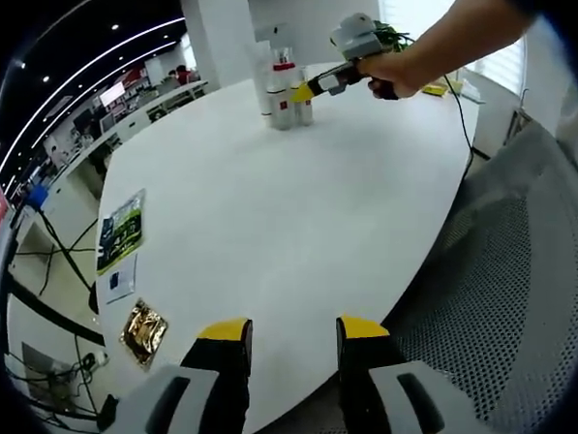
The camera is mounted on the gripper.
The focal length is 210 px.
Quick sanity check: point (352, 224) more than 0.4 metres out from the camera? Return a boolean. False
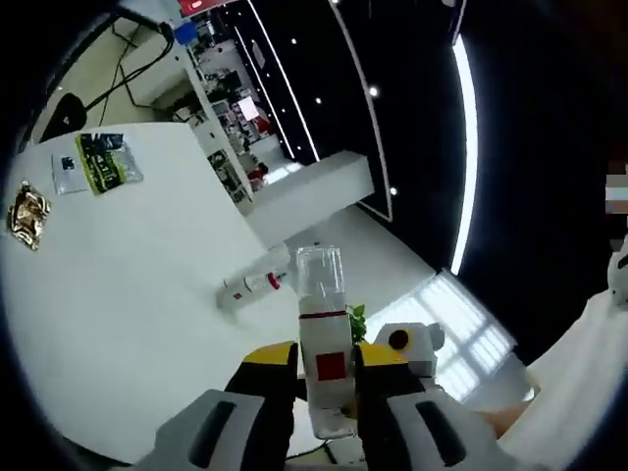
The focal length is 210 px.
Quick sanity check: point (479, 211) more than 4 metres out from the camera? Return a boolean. False
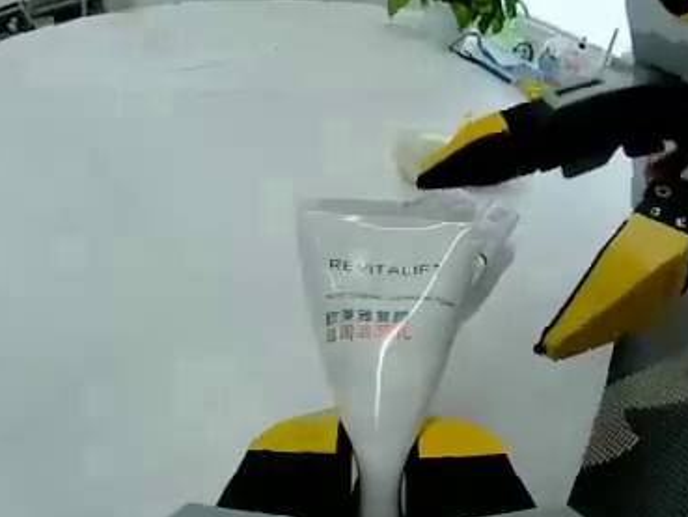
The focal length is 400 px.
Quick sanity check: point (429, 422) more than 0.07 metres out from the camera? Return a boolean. True
